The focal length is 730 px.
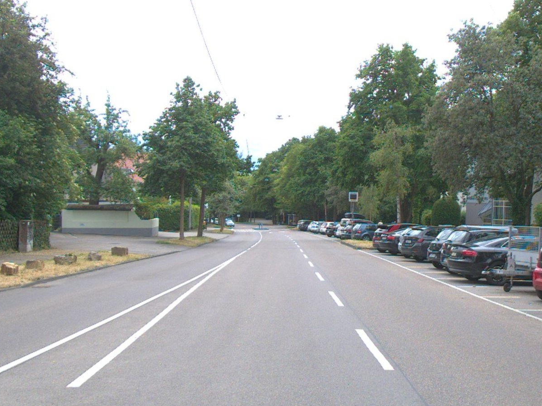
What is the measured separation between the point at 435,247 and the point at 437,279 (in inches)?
191

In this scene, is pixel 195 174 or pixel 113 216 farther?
pixel 113 216

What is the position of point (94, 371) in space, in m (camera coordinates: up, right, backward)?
(-1.68, -1.84, -7.69)

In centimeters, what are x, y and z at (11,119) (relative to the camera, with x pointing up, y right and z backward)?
(287, -932, -2701)

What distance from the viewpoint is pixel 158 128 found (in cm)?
4475

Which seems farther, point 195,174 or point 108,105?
point 108,105

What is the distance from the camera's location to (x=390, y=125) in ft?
190

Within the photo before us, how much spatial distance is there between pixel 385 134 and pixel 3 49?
35821 mm

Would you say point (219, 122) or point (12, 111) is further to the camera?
point (219, 122)

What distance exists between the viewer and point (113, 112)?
55557 mm

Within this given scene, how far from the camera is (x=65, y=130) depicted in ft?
94.6

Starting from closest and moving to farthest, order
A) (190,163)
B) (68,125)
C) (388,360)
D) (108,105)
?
(388,360) → (68,125) → (190,163) → (108,105)

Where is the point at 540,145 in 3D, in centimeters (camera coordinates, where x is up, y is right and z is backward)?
(226, 1109, -2945)

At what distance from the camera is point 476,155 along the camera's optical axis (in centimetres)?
3321

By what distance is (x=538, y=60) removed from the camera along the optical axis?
30495 mm

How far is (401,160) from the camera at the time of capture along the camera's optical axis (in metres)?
46.6

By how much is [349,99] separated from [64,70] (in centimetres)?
3637

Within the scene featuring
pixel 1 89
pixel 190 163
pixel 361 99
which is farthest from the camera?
pixel 361 99

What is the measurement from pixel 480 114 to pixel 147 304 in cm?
1908

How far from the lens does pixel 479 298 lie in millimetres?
15483

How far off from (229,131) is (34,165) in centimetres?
2763

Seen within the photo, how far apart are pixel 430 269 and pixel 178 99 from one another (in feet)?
81.4

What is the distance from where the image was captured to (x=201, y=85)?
45.7m
